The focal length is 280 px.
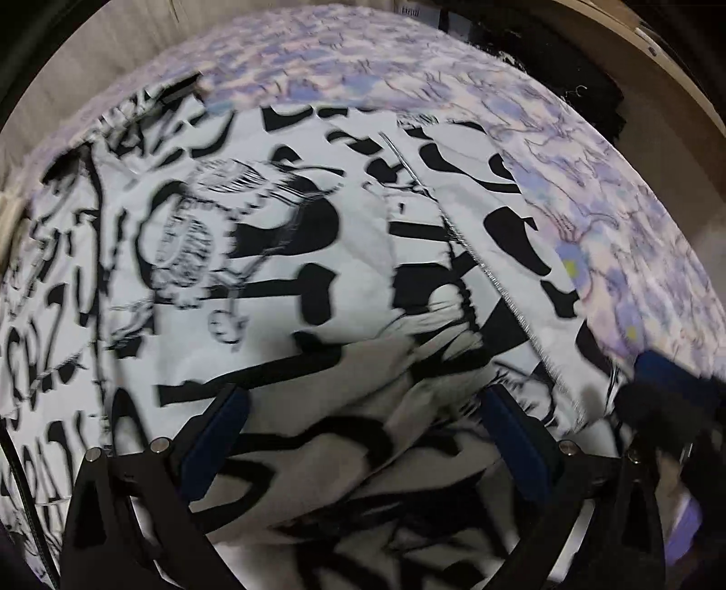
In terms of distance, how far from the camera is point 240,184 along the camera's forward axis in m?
0.17

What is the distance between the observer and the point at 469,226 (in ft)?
0.49

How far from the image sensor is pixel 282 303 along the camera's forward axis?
0.13 meters

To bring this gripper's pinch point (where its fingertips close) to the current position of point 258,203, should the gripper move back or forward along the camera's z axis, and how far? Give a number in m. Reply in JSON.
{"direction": "forward", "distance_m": 0.032}

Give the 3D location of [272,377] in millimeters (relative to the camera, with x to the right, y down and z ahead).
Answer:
(-38, 30, 113)

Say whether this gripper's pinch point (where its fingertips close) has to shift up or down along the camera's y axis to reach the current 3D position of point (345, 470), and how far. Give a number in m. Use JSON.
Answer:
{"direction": "down", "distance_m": 0.028}

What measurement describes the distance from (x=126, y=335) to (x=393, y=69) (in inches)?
15.62

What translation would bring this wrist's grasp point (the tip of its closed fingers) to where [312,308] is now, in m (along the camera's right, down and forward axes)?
(-0.023, -0.034, 0.002)

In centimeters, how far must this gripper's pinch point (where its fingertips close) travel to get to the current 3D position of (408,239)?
8.0

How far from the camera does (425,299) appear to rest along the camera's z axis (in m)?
0.13

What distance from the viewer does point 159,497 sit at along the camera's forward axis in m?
0.04

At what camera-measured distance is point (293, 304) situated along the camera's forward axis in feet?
0.43

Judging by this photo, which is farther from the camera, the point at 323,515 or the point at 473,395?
the point at 473,395

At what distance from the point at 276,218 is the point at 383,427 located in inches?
5.08

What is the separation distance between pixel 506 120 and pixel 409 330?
10.93 inches

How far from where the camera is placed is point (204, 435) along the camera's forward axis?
0.234ft

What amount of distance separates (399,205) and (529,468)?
151 millimetres

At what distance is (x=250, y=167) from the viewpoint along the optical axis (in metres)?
0.18

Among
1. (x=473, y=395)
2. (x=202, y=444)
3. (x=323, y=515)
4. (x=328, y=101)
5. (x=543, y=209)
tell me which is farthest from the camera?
(x=328, y=101)

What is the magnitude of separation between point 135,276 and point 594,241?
0.34m

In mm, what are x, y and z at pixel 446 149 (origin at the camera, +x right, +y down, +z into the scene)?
(66, -121, 183)

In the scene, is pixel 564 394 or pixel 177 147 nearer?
pixel 564 394

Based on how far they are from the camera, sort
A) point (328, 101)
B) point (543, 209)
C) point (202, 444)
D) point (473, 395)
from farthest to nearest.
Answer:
1. point (328, 101)
2. point (543, 209)
3. point (473, 395)
4. point (202, 444)

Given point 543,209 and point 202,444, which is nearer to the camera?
point 202,444

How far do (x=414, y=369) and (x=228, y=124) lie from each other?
10.11 inches

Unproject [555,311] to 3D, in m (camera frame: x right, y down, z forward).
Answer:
(0.106, 0.002, 0.126)

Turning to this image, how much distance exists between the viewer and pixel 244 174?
6.88 inches
